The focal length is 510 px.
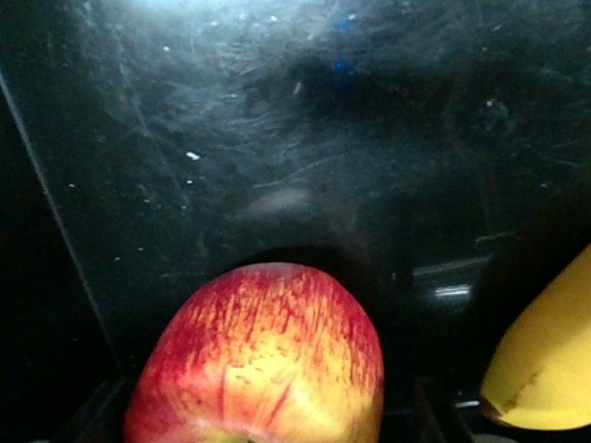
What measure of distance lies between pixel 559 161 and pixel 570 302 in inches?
1.66

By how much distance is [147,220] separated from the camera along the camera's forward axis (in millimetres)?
176

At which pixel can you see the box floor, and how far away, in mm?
(315, 115), 155 mm

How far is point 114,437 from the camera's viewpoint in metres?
0.142

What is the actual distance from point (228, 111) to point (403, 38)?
0.056 metres

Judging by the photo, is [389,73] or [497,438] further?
[389,73]

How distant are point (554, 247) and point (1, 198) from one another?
0.175m

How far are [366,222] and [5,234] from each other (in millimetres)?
112

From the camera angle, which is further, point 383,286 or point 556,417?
point 383,286

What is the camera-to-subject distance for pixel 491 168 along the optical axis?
156 mm

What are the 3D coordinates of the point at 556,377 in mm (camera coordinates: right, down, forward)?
(74, 44, 145)

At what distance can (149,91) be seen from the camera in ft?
0.518

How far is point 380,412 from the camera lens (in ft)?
0.456

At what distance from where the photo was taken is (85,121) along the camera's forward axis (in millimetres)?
164

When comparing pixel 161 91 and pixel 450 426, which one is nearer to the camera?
pixel 450 426

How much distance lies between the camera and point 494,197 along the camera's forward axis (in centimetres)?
15.9

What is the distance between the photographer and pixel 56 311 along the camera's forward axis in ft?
0.572

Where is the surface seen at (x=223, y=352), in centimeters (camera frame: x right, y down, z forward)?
(-1.7, 3.1, 12.3)
